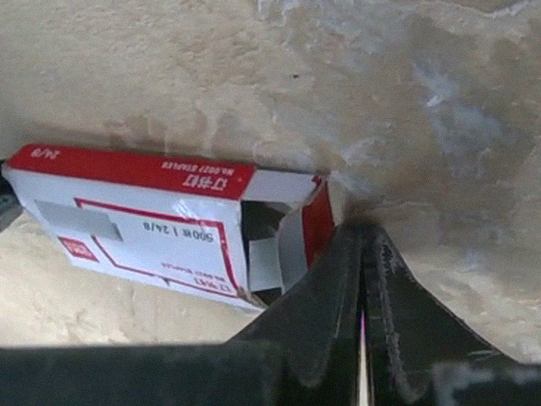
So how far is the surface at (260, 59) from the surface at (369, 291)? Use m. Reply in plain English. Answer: That's roughly 0.051 m.
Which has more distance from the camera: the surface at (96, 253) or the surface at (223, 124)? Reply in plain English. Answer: The more distant is the surface at (96, 253).
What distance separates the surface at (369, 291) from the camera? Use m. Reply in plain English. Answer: Around 0.104 m.
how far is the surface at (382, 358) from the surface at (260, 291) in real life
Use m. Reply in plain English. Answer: It's about 0.083 m.
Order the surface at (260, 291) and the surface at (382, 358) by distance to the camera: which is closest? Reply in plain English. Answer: The surface at (382, 358) is in front.
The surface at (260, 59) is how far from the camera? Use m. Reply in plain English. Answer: 0.126 m or so.
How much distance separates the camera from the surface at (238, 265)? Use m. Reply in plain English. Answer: That's 0.152 m.
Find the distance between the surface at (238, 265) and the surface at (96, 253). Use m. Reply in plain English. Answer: 0.049 m
